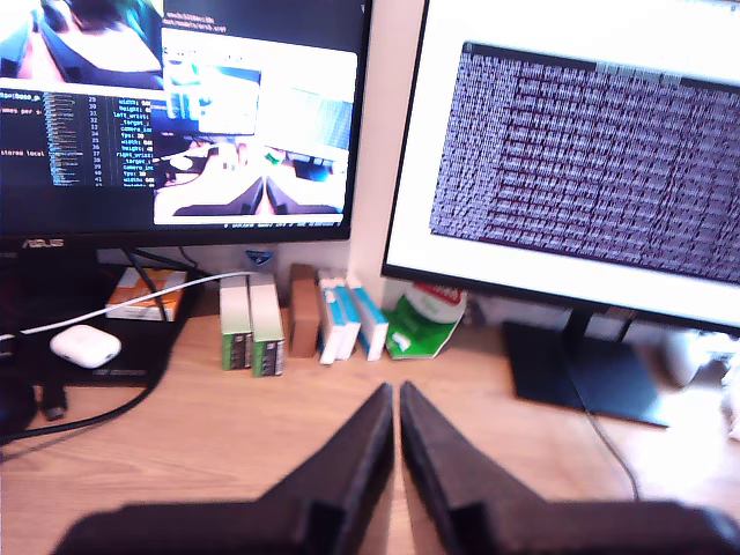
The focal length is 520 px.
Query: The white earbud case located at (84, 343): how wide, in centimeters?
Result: Maybe 6.0 centimeters.
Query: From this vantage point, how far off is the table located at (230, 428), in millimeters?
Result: 510 millimeters from the camera.
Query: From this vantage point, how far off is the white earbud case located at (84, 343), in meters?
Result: Approximately 0.543 meters.
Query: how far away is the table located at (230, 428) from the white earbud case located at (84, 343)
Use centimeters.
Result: Around 18.1 centimeters, point to point.
